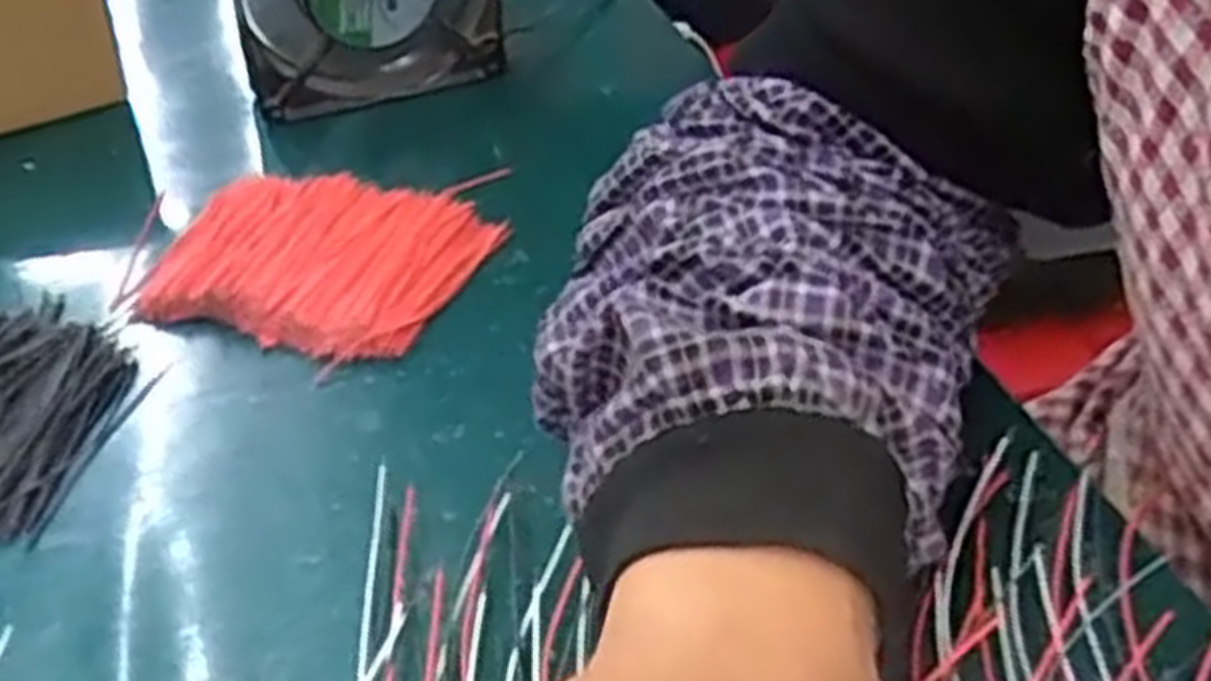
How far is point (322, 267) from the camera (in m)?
0.471
